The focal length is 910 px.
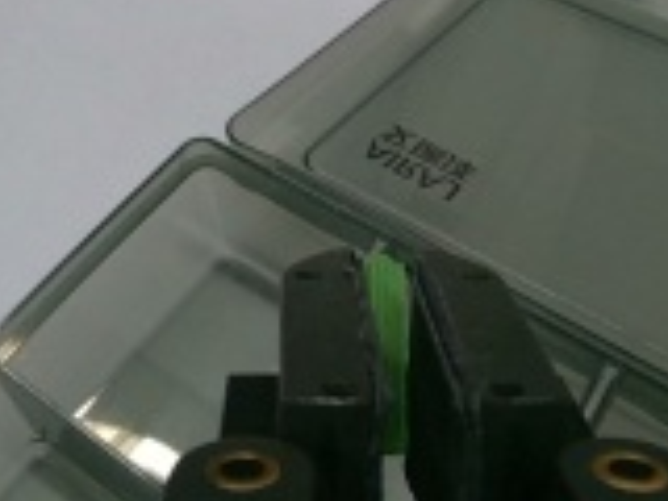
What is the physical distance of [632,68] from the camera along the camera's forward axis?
25.4 cm

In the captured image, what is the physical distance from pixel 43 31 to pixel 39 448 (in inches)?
5.53

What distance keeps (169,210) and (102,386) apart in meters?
0.045

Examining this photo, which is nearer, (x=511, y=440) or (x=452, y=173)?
(x=511, y=440)

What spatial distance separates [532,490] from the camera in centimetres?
6.8

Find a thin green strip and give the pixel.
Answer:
(390, 344)

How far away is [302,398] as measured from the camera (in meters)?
0.069

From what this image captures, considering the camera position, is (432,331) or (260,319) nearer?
(432,331)

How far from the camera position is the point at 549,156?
238mm

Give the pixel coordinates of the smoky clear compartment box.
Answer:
(114, 273)

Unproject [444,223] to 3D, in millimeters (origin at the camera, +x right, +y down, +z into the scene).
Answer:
(27, -7, 225)

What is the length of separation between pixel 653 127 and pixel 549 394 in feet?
0.634

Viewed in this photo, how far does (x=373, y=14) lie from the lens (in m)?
0.252

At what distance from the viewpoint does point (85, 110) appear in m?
0.258

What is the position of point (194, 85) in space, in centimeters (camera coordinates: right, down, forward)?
(-4.0, -4.7, 26.2)

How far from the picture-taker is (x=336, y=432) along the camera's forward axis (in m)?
0.068

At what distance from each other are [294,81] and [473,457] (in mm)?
170

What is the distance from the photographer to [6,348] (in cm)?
16.8

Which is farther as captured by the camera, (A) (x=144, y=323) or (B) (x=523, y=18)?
(B) (x=523, y=18)
